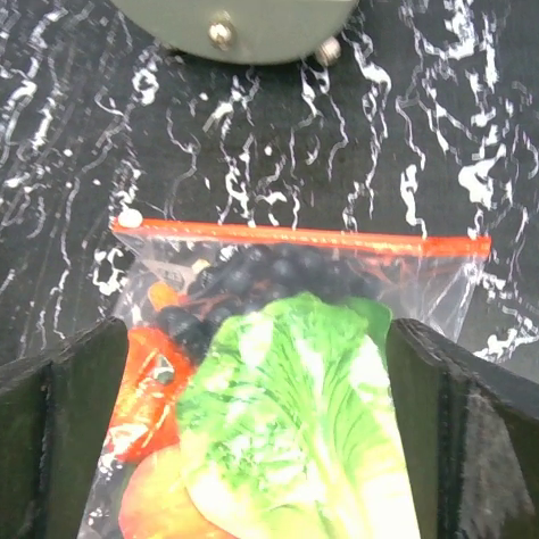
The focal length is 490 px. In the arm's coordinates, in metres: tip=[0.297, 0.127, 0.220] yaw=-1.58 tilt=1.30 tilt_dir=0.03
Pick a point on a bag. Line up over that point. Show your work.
Bag: pixel (253, 453)
Going straight down, the gripper lands at: (296, 388)
Error right in the picture ≈ -0.022 m
Error up in the picture ≈ -0.029 m
Picture right, in the arm's axes = (cos(yaw), sin(yaw)) = (cos(-1.58), sin(-1.58)) = (-0.009, -1.000)
Picture up, in the arm's axes = (-sin(yaw), cos(yaw)) = (1.000, -0.009)
Move = error right * picture right + error up * picture up = -0.022 * (-0.009, -1.000) + (-0.029) * (1.000, -0.009) = (-0.029, 0.022) m
Target = tip + move = (0.297, 0.127) + (-0.029, 0.022) = (0.268, 0.149) m
Length of the move = sqrt((-0.029)^2 + 0.022^2) = 0.036 m
Lined up before moving (within 0.02 m)? 0.036 >= 0.02, so no
